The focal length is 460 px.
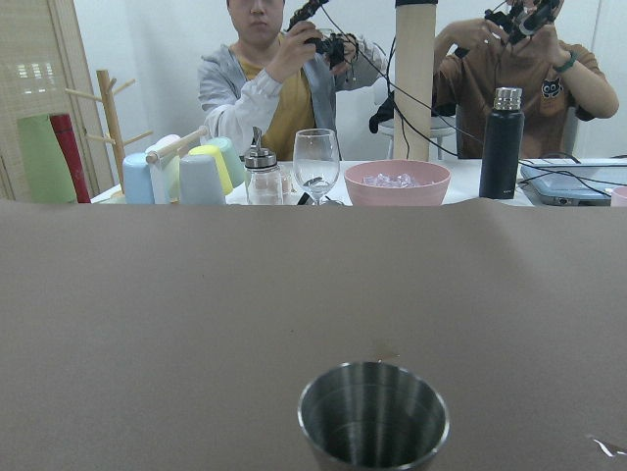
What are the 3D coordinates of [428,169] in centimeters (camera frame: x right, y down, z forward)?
(22.5, -13.5, 89.4)

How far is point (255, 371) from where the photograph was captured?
0.343 meters

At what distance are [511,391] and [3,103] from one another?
1685mm

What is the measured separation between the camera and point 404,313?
15.95 inches

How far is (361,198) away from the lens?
2.625ft

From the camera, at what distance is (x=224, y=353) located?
0.364 metres

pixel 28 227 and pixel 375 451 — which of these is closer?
pixel 375 451

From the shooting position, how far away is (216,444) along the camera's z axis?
0.920ft

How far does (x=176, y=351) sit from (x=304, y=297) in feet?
0.418

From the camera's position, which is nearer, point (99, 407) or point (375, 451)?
point (375, 451)

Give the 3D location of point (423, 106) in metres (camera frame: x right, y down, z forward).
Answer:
(0.280, -0.336, 1.164)

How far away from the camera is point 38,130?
29.32 inches

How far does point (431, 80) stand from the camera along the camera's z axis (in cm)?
114.7

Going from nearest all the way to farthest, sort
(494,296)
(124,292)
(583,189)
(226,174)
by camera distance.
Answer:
(494,296) < (124,292) < (226,174) < (583,189)

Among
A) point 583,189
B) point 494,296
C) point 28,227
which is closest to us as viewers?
point 494,296

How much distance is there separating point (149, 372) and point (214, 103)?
3.769 feet

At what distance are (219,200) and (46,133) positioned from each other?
12.13 inches

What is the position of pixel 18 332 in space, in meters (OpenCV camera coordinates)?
(-0.264, 0.084, 0.404)

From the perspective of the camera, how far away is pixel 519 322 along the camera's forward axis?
387 mm

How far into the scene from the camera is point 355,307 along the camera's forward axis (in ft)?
1.374

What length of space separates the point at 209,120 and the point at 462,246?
102.6 cm

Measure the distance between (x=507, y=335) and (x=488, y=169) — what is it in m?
0.639

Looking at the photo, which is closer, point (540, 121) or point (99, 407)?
point (99, 407)
